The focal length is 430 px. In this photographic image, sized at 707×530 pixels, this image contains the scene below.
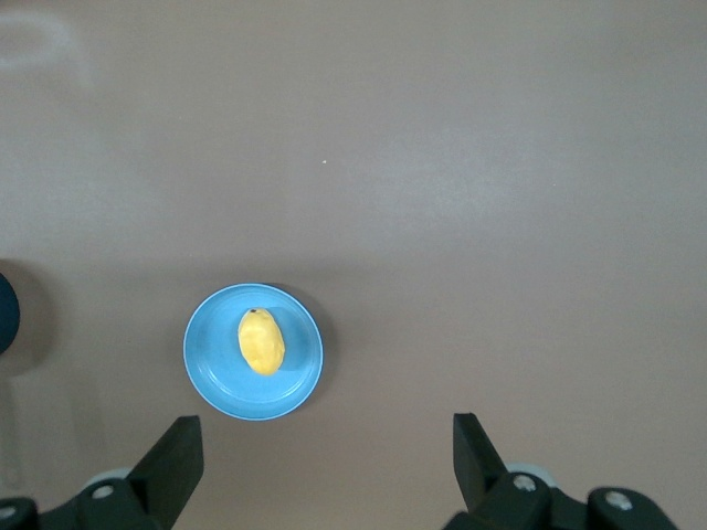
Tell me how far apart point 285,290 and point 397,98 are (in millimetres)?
305

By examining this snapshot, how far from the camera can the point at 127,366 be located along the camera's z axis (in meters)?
0.632

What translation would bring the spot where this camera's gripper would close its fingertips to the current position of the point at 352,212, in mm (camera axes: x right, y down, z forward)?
(6, -135, 428)

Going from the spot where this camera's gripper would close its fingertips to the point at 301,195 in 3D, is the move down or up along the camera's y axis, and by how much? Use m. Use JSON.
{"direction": "up", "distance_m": 0.158}

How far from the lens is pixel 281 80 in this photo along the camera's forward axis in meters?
0.578

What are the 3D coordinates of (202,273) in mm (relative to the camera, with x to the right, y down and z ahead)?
(-220, 9, 612)

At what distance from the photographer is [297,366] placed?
2.009 ft

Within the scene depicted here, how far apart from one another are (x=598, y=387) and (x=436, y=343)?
0.776 ft

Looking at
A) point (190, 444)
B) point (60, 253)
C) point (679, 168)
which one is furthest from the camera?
point (60, 253)

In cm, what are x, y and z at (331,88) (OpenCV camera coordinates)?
(-3.3, -24.0, 57.6)

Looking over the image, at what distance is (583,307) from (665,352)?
5.20 inches

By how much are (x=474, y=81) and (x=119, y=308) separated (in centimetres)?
59.4

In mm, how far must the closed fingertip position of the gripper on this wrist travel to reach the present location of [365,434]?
498

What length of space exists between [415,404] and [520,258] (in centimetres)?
25.4

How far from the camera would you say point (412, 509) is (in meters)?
0.634

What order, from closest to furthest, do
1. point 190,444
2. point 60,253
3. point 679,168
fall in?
point 190,444 → point 679,168 → point 60,253

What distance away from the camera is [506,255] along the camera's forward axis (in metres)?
0.588

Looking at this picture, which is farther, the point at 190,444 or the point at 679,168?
the point at 679,168

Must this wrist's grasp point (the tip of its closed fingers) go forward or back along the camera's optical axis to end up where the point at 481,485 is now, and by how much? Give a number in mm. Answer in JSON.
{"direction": "back", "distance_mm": 49}

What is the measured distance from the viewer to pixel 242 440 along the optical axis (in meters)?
0.635

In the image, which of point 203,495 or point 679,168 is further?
point 203,495

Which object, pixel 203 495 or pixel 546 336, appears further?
pixel 203 495

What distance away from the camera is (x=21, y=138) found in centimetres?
60.3

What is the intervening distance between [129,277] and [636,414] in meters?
0.753

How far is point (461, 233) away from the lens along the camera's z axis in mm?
588

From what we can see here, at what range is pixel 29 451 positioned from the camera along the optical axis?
0.654 meters

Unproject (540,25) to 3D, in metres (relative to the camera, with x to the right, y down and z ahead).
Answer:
(0.242, -0.316, 0.555)
